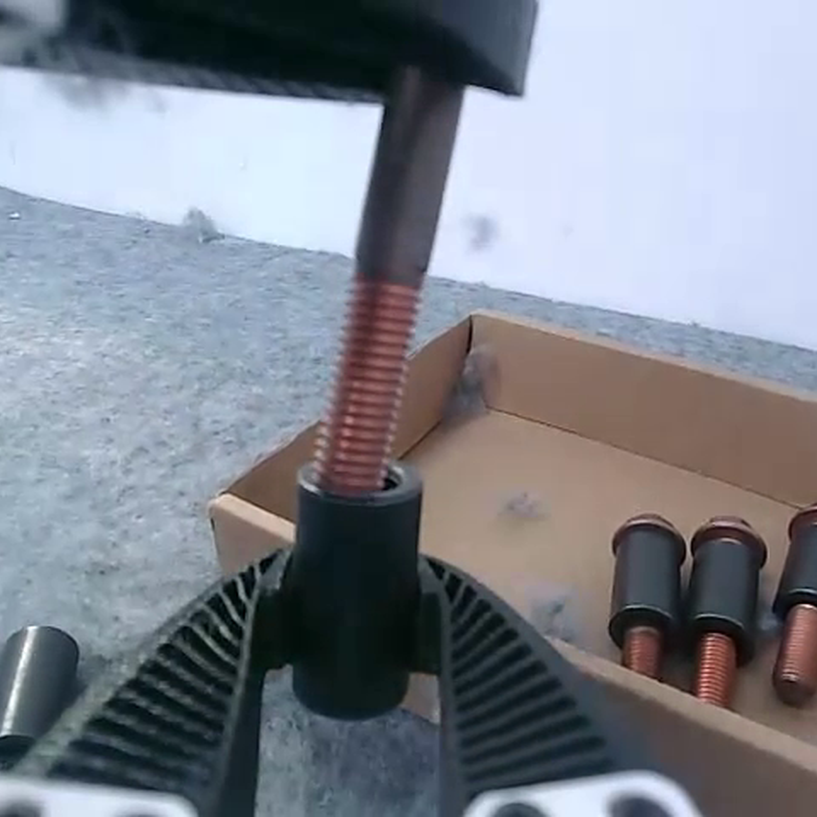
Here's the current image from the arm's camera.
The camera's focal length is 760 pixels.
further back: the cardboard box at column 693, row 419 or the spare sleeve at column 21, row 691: cardboard box
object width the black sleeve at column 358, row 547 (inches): 0.8
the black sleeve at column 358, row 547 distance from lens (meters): 0.106
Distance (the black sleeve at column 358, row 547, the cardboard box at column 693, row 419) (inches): 7.6
